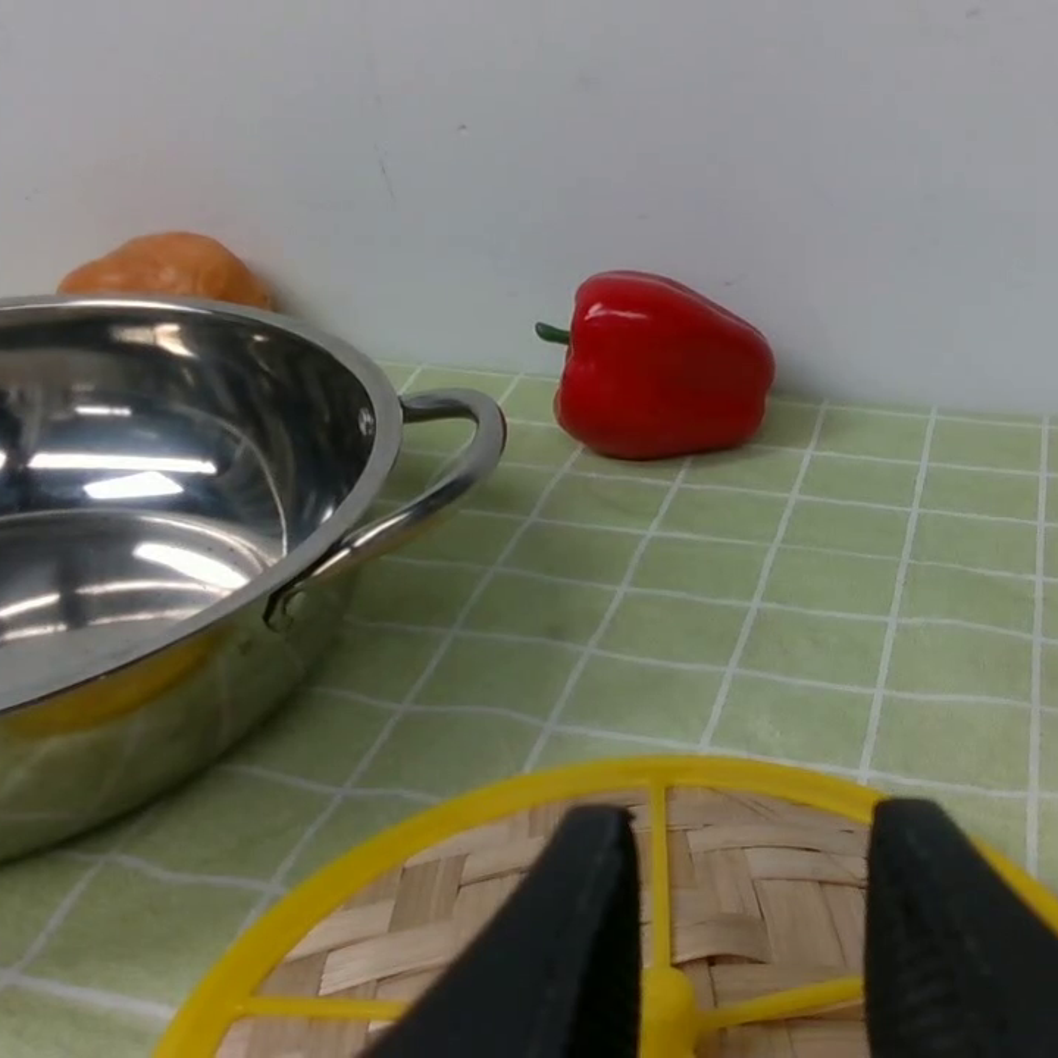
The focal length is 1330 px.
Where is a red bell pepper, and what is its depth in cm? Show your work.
Position in the image: (666, 376)
Edge pixels: (561, 376), (767, 344)
Size in pixels = √((767 − 561)² + (376 − 344)²) = 208 px
True size ≈ 8.3 cm
Distance from the camera = focal length × true size / size in pixels = 1330 × 8.3 / 208 = 53.1 cm
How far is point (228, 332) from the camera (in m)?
0.466
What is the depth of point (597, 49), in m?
0.516
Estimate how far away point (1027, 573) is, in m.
0.458
